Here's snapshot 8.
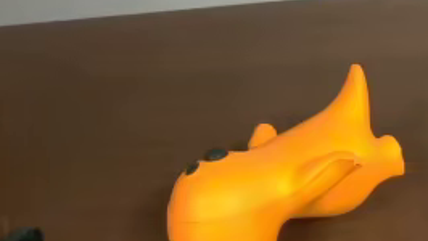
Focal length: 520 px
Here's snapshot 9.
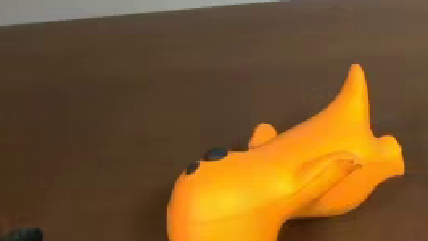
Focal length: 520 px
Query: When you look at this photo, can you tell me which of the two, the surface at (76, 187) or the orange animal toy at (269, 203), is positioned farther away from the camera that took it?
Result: The surface at (76, 187).
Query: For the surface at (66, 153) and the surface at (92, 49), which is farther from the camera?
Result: The surface at (92, 49).
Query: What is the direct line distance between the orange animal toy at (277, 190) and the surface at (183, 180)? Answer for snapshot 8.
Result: About 5.0 cm.
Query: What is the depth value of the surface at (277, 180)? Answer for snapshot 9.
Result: About 28.2 cm.
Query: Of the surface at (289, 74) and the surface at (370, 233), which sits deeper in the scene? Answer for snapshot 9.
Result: The surface at (289, 74).
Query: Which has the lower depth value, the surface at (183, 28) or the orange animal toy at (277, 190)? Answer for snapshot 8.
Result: The orange animal toy at (277, 190).
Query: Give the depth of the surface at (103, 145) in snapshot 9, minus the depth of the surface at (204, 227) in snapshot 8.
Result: 17.4 cm.
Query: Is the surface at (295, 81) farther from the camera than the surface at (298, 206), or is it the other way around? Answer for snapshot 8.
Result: The surface at (295, 81).
